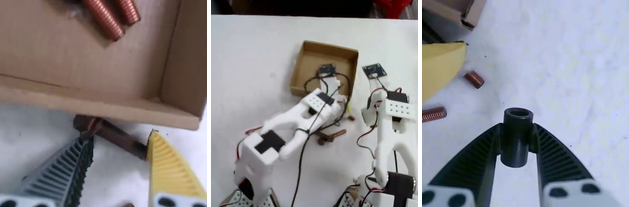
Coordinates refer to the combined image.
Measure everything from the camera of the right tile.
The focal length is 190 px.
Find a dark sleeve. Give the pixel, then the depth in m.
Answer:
(517, 146), 0.126 m

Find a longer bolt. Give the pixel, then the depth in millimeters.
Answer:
(426, 115), 151 millimeters

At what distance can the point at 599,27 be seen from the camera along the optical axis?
146 millimetres

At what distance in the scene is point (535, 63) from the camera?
0.151 meters

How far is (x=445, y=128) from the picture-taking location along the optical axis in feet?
0.532

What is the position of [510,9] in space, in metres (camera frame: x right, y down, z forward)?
(-0.011, -0.067, 0.140)

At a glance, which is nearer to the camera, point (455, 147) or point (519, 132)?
point (519, 132)

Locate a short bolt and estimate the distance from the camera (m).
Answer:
[474,80], 0.147 m

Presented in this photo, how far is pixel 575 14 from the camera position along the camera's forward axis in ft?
0.470

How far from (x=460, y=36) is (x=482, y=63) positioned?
0.025m

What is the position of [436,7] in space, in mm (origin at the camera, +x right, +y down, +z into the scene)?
(-47, -51, 103)

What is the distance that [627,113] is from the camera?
16.7 cm

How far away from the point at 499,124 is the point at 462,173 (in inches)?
1.85

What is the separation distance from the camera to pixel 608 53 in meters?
0.152

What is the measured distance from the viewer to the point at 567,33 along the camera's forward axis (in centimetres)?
14.6

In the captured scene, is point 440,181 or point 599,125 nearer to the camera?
point 440,181

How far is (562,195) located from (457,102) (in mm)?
113

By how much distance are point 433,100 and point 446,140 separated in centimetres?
3.6

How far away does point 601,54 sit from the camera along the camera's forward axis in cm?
15.2

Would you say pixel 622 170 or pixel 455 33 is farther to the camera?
pixel 622 170
